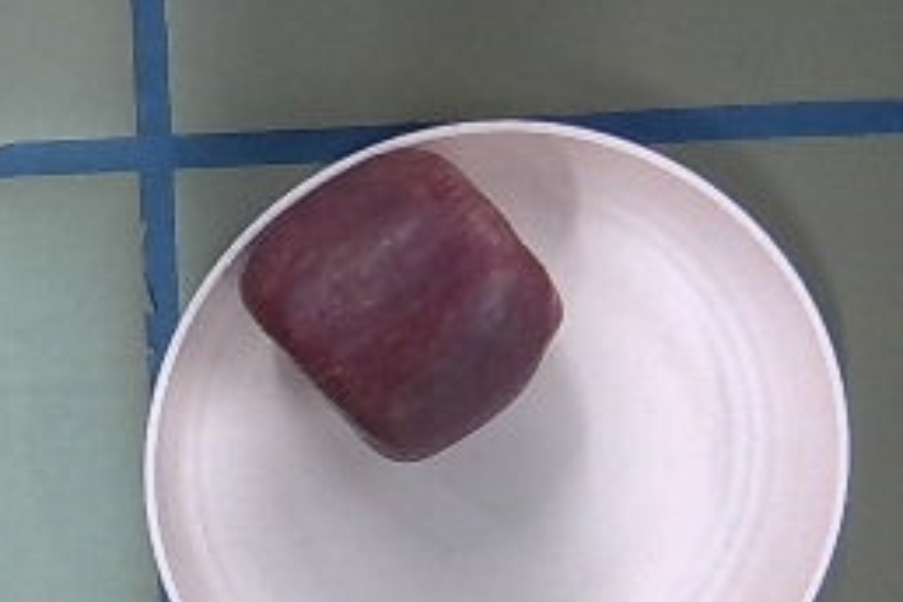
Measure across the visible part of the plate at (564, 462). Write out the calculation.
Actual size ≈ 19.7 cm
Endpoints: (145, 462), (845, 462)
Size in the image = 845 − 145 = 700 px
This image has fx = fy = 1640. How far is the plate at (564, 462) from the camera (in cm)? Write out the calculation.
Distance from the camera = focal length × actual size / size in the image = 1640 × 19.7 / 700 = 46.2 cm
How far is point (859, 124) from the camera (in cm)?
46.6
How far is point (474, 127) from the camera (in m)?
0.438
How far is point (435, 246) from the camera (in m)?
0.398
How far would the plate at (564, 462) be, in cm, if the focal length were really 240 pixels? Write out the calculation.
Distance from the camera = focal length × actual size / size in the image = 240 × 19.7 / 700 = 6.8 cm
